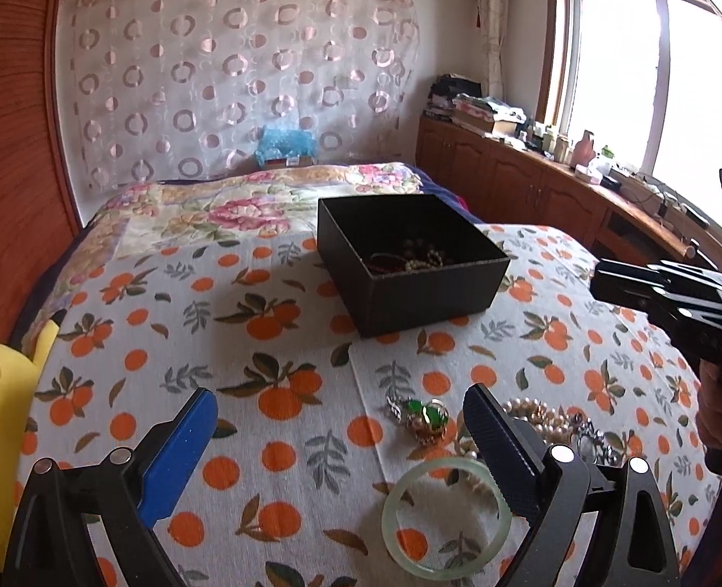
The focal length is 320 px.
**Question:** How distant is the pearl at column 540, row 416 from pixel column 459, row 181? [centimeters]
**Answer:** 192.6 centimetres

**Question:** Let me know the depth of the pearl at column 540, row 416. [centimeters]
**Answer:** 18.0 centimetres

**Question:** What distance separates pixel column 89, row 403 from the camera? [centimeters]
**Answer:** 15.0 centimetres

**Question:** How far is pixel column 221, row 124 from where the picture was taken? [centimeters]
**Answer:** 160.9 centimetres

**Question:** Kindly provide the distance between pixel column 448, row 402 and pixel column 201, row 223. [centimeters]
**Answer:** 99.7 centimetres

